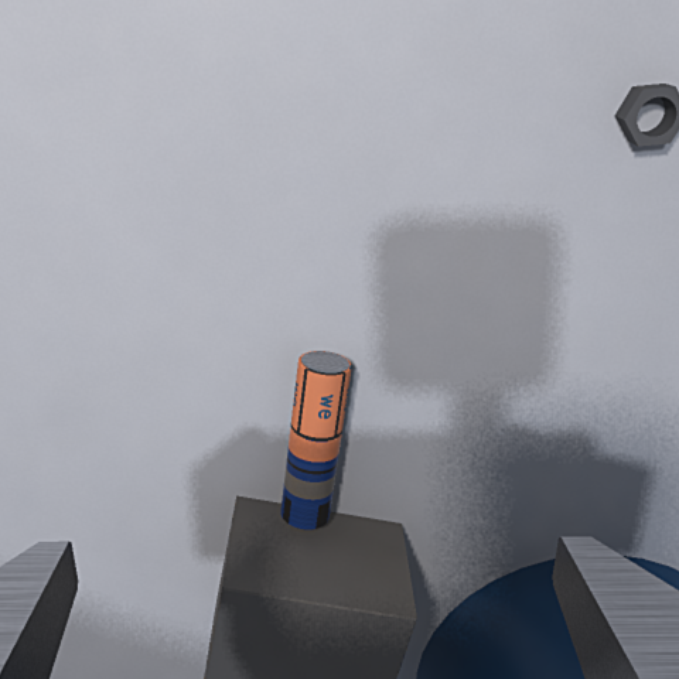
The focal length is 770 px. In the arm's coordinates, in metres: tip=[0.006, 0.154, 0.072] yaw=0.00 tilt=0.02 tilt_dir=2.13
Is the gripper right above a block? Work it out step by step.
Block: pixel (310, 599)
Where the gripper would land: (315, 290)
Offset right in the image: about -0.002 m
Offset up in the image: about -0.069 m
Image right, in the arm's axes = (cos(yaw), sin(yaw)) = (cos(0.00), sin(0.00)) = (1.000, 0.000)
Image up, in the arm's axes = (-sin(yaw), cos(yaw)) = (0.000, 1.000)
Move = offset right * image right + offset up * image up = -0.002 * (1.000, 0.000) + (-0.069) * (0.000, 1.000) = (-0.002, -0.069) m
Goal = tip + move = (0.006, 0.154) + (-0.002, -0.069) = (0.004, 0.085) m
Length of the move = sqrt((-0.002)^2 + (-0.069)^2) = 0.069 m
Lined up (within 0.02 m)? 0.069 >= 0.02, so no
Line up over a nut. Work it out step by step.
Nut: pixel (668, 120)
Where the gripper would land: (315, 290)
Offset right in the image: about 0.083 m
Offset up in the image: about 0.043 m
Image right, in the arm's axes = (cos(yaw), sin(yaw)) = (cos(0.00), sin(0.00)) = (1.000, 0.000)
Image up, in the arm's axes = (-sin(yaw), cos(yaw)) = (0.000, 1.000)
Move = offset right * image right + offset up * image up = 0.083 * (1.000, 0.000) + 0.043 * (0.000, 1.000) = (0.083, 0.043) m
Goal = tip + move = (0.006, 0.154) + (0.083, 0.043) = (0.089, 0.197) m
Length of the move = sqrt(0.083^2 + 0.043^2) = 0.093 m
Lined up before moving (within 0.02 m)? 0.093 >= 0.02, so no
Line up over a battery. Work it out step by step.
Battery: pixel (314, 437)
Where the gripper would land: (315, 290)
Offset right in the image: about -0.001 m
Offset up in the image: about -0.036 m
Image right, in the arm's axes = (cos(yaw), sin(yaw)) = (cos(0.00), sin(0.00)) = (1.000, 0.000)
Image up, in the arm's axes = (-sin(yaw), cos(yaw)) = (0.000, 1.000)
Move = offset right * image right + offset up * image up = -0.001 * (1.000, 0.000) + (-0.036) * (0.000, 1.000) = (-0.001, -0.036) m
Goal = tip + move = (0.006, 0.154) + (-0.001, -0.036) = (0.005, 0.118) m
Length of the move = sqrt((-0.001)^2 + (-0.036)^2) = 0.036 m
Lined up before moving (within 0.02 m)? 0.036 >= 0.02, so no
